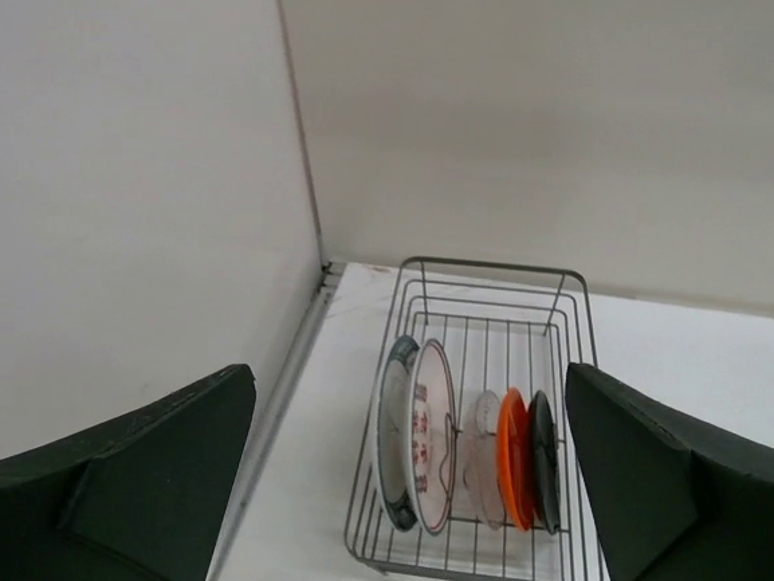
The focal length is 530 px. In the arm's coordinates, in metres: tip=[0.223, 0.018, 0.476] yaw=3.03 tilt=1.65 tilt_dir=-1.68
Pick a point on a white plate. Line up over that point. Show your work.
White plate: at (480, 420)
Where the gripper would land: below the picture
Error right in the picture: about 0.067 m
Error up in the picture: about 0.206 m
Picture right, in the arm's axes = (cos(yaw), sin(yaw)) = (cos(3.03), sin(3.03)) = (-0.994, 0.111)
Picture up, in the arm's axes = (-sin(yaw), cos(yaw)) = (-0.111, -0.994)
Move = error right * picture right + error up * picture up = 0.067 * (-0.994, 0.111) + 0.206 * (-0.111, -0.994) = (-0.089, -0.197) m
New position = tip + move = (0.223, 0.018) + (-0.089, -0.197) = (0.134, -0.179) m
Length of the move = sqrt((-0.089)^2 + (-0.197)^2) = 0.216 m
Already lined up (within 0.02 m)? 0.216 >= 0.02, so no
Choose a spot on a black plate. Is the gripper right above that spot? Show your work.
Black plate: at (543, 438)
Where the gripper would land: below the picture
Error right in the picture: about 0.130 m
Error up in the picture: about 0.192 m
Picture right, in the arm's axes = (cos(yaw), sin(yaw)) = (cos(3.03), sin(3.03)) = (-0.994, 0.111)
Picture up, in the arm's axes = (-sin(yaw), cos(yaw)) = (-0.111, -0.994)
Move = error right * picture right + error up * picture up = 0.130 * (-0.994, 0.111) + 0.192 * (-0.111, -0.994) = (-0.151, -0.176) m
New position = tip + move = (0.223, 0.018) + (-0.151, -0.176) = (0.072, -0.158) m
Length of the move = sqrt((-0.151)^2 + (-0.176)^2) = 0.232 m
Lined up (within 0.02 m)? 0.232 >= 0.02, so no
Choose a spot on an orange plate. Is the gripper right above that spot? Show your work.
Orange plate: at (513, 427)
Where the gripper would land: below the picture
Error right in the picture: about 0.096 m
Error up in the picture: about 0.191 m
Picture right, in the arm's axes = (cos(yaw), sin(yaw)) = (cos(3.03), sin(3.03)) = (-0.994, 0.111)
Picture up, in the arm's axes = (-sin(yaw), cos(yaw)) = (-0.111, -0.994)
Move = error right * picture right + error up * picture up = 0.096 * (-0.994, 0.111) + 0.191 * (-0.111, -0.994) = (-0.117, -0.179) m
New position = tip + move = (0.223, 0.018) + (-0.117, -0.179) = (0.106, -0.161) m
Length of the move = sqrt((-0.117)^2 + (-0.179)^2) = 0.214 m
Lined up (within 0.02 m)? 0.214 >= 0.02, so no
